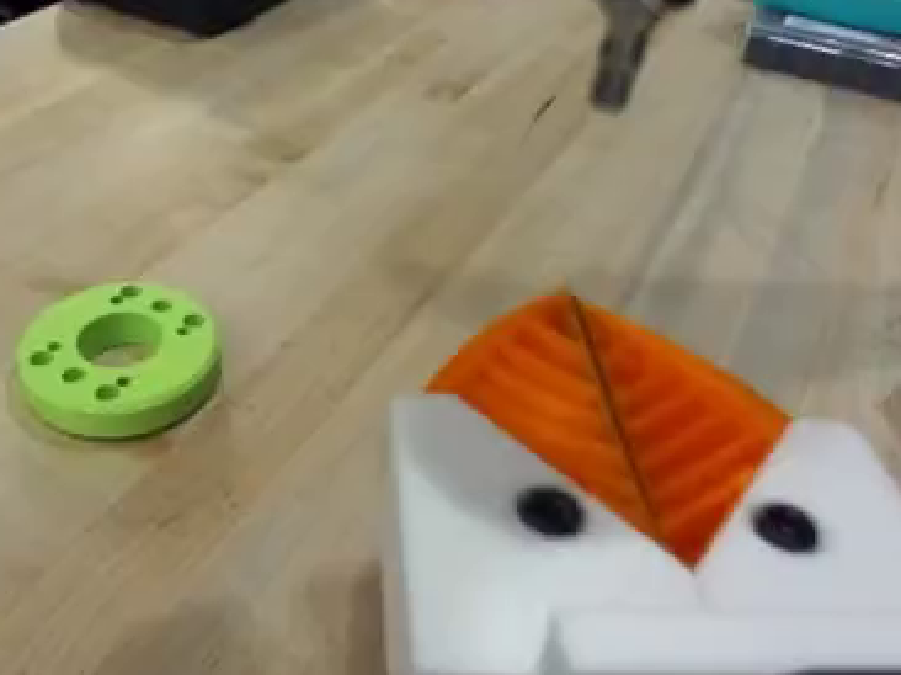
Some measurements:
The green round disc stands 2.1cm high.
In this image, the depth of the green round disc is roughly 41.7cm.
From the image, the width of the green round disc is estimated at 8.6cm.
